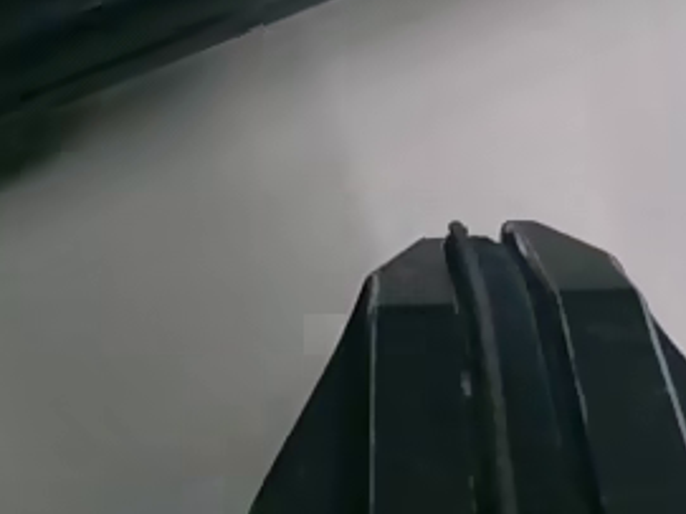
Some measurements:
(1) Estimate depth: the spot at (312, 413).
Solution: 0.070 m.
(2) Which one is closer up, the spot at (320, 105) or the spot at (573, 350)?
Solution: The spot at (573, 350).
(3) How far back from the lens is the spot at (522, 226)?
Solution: 0.085 m.
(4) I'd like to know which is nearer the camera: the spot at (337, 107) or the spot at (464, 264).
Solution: The spot at (464, 264).
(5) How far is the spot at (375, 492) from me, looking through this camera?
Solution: 0.062 m.
